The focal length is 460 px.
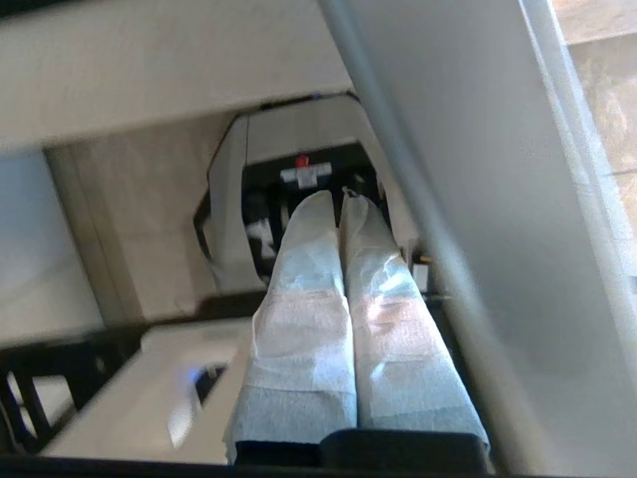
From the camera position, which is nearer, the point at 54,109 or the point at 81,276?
the point at 54,109

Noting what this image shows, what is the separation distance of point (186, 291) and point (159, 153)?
440 millimetres

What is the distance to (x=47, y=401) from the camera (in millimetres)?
550

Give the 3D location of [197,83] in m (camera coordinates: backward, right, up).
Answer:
(-0.355, -0.096, 0.122)

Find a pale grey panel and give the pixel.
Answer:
[474, 176]

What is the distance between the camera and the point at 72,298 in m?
1.334

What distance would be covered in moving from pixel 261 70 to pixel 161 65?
7.9 cm

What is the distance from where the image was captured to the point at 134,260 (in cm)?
139.6

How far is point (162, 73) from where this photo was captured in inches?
13.85

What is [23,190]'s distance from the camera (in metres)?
1.187

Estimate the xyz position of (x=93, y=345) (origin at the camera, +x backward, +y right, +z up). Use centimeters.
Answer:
(-51.3, -26.0, -12.3)

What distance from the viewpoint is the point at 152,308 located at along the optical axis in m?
1.464

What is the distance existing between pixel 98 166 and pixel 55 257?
292 millimetres

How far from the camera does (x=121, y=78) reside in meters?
0.353

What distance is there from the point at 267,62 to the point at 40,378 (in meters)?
0.468

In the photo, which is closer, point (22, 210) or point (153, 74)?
point (153, 74)

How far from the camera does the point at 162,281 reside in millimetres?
1419

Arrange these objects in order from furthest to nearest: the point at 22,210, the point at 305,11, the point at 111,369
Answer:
the point at 22,210, the point at 111,369, the point at 305,11
